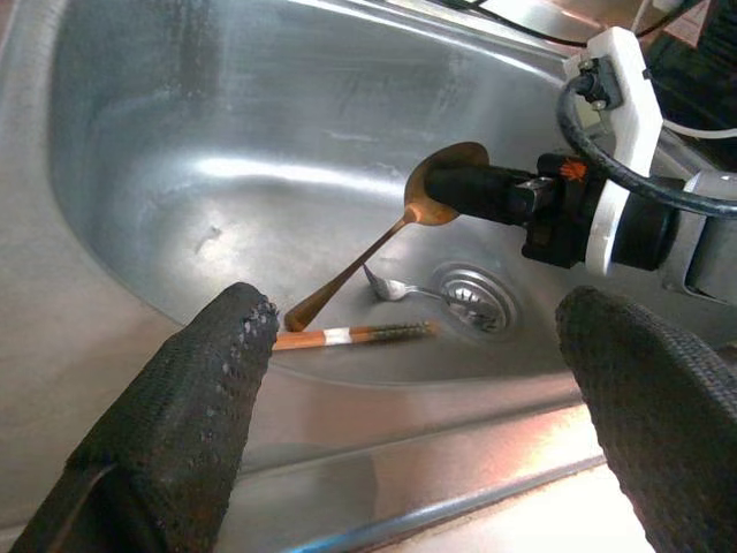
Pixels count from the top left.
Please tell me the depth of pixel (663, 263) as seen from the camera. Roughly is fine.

213 mm.

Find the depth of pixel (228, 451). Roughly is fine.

75 mm.

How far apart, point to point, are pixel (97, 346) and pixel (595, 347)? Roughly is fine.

108 mm.

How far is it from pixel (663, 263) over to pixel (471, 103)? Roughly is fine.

335 mm.

